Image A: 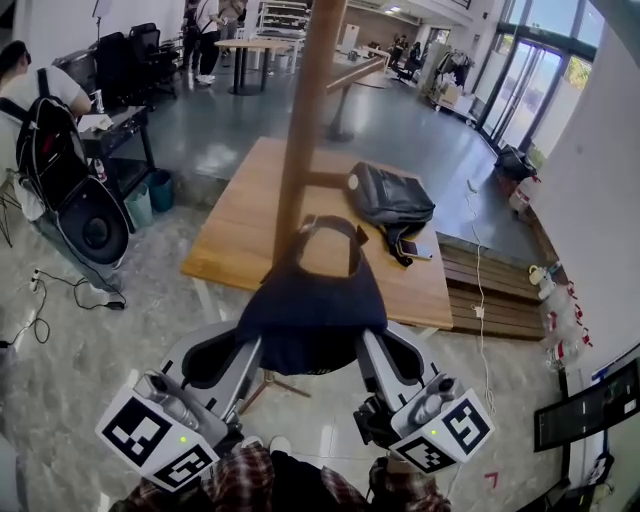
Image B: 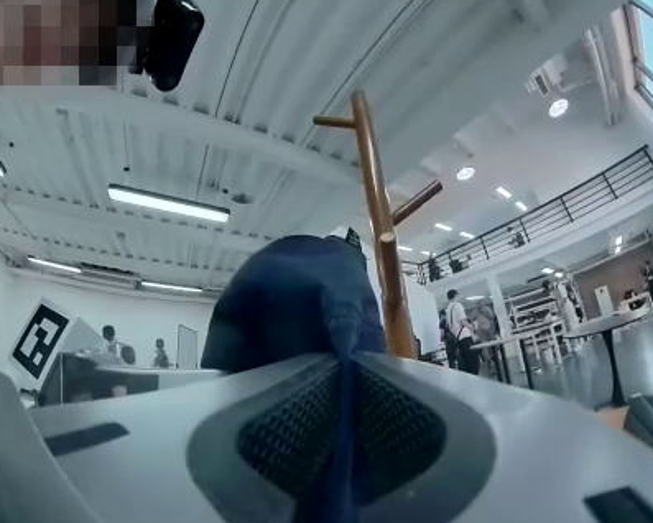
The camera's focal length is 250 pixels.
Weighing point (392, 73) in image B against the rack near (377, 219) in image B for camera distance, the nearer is the rack near (377, 219) in image B.
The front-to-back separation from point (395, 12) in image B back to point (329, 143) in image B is 3 ft.
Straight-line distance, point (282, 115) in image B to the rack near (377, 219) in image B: 6 ft.
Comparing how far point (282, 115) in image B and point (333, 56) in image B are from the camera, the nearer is point (333, 56) in image B.
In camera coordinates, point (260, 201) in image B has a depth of 9 ft.
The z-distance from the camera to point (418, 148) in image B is 6 ft.
